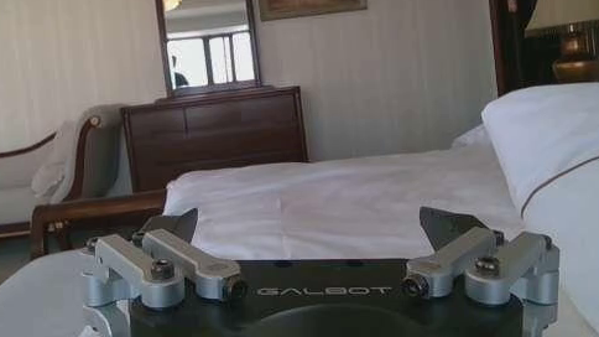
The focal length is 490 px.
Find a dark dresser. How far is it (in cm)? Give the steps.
Pixel: (229, 129)
Endpoints: (128, 149), (302, 123)
Span in pixels = √((302 − 128)² + (149 − 123)²) = 176 px
Real span ≈ 113.4 cm
Distance = focal length × real span ÷ span in pixels = 490 × 113.4 ÷ 176 = 315.7 cm
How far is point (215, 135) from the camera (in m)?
3.17
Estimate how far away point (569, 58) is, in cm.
246.0
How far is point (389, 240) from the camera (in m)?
0.83
